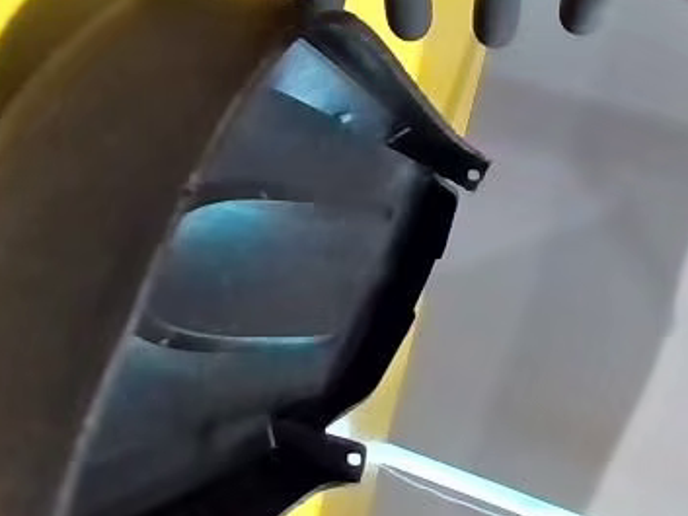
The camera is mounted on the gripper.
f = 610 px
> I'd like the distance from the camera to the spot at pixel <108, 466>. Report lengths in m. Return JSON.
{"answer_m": 0.227}
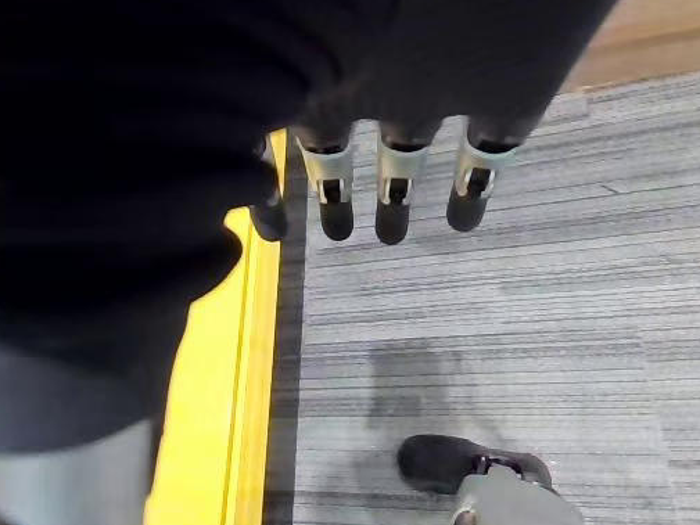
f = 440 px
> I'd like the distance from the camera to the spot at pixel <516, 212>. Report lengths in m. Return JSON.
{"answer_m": 0.663}
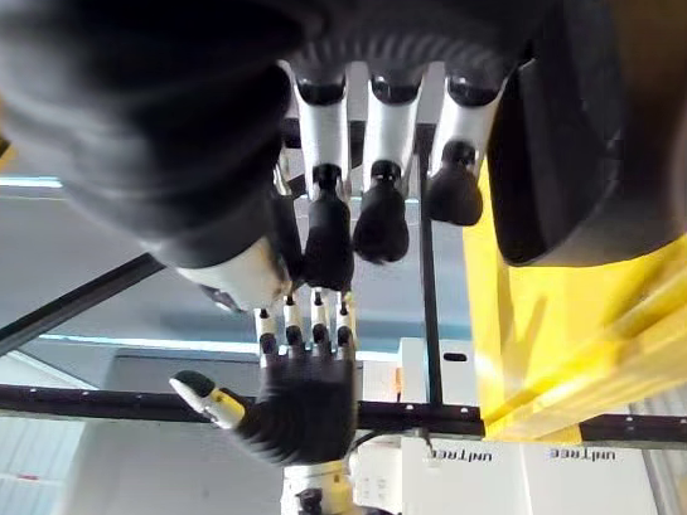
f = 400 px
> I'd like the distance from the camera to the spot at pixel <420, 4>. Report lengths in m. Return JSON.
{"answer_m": 0.065}
